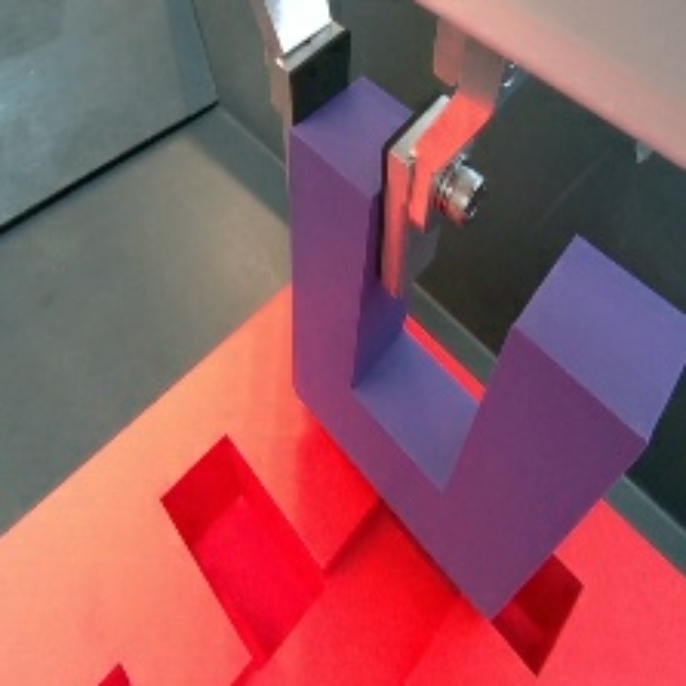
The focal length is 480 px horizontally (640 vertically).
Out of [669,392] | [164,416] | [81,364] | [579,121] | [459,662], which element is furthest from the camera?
[81,364]

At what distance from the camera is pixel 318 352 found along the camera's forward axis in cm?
17.4

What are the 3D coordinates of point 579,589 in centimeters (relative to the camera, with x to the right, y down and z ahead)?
(9.1, 7.1, 18.6)

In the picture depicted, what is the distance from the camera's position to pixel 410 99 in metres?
0.29

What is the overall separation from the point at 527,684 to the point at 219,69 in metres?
0.40

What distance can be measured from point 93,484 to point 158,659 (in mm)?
63

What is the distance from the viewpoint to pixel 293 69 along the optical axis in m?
0.12

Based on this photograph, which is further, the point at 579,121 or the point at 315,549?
the point at 579,121

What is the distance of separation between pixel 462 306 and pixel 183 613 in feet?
0.69

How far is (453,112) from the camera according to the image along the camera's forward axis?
10.2 centimetres

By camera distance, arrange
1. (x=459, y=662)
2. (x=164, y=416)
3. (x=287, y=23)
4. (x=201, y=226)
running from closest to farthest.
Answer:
(x=287, y=23)
(x=459, y=662)
(x=164, y=416)
(x=201, y=226)

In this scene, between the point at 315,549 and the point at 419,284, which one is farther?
the point at 419,284

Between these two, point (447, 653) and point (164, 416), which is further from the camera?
point (164, 416)

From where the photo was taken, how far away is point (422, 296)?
32.3cm

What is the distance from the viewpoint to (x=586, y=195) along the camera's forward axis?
9.57 inches

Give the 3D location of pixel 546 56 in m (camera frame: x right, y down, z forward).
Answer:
(0.030, -0.031, 0.069)

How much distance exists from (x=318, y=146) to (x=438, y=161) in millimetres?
36

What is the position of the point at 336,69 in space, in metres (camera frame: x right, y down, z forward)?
(-0.002, -0.058, 0.134)

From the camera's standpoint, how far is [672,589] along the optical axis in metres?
0.18

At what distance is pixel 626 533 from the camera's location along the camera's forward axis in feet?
0.64

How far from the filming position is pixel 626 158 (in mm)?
227

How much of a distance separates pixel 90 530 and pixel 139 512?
0.02m

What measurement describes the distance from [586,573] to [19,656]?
208 mm
